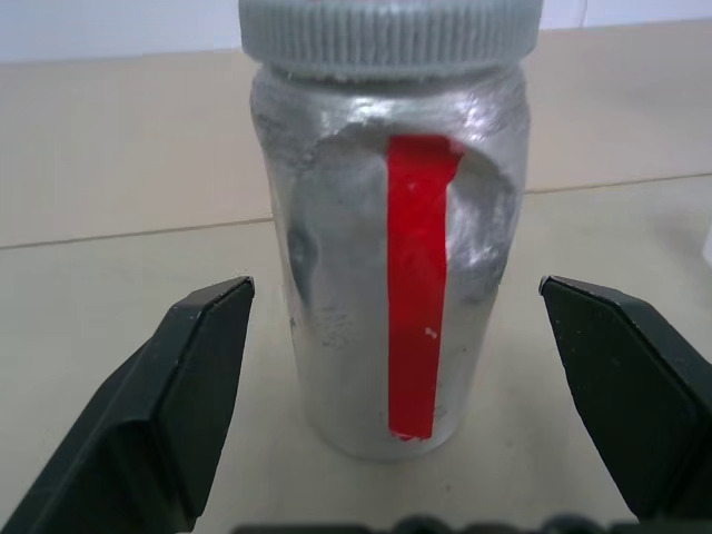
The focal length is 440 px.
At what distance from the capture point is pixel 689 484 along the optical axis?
61 millimetres

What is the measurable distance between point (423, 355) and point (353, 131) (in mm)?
50

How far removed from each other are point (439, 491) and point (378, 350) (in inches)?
2.01

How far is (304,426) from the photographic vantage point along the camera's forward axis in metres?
0.125

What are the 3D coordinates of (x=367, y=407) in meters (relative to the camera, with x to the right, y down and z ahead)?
(0.003, 0.033, 0.105)

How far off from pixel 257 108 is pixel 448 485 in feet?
0.340

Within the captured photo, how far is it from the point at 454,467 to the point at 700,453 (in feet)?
0.230

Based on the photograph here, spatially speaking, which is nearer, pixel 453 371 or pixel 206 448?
pixel 206 448

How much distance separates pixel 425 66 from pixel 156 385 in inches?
2.28

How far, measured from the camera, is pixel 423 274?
0.266 ft

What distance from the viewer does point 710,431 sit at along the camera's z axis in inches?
2.34

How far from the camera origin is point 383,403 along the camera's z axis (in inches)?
4.06

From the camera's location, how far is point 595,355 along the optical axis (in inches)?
3.19

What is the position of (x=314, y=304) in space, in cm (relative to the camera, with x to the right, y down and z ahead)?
(-0.9, 0.7, 9.2)

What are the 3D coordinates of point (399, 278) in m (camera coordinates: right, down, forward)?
(0.008, 0.002, 0.081)

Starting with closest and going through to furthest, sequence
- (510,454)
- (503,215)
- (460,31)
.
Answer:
(460,31) → (503,215) → (510,454)

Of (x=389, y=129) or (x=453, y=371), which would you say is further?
(x=453, y=371)

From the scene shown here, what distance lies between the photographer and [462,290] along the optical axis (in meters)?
0.088

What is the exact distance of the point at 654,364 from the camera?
6.6 cm

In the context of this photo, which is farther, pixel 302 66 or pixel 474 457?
pixel 474 457

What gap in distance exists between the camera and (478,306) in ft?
0.309

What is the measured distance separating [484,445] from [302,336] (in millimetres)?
63

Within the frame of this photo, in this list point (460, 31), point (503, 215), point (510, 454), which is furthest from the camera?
point (510, 454)
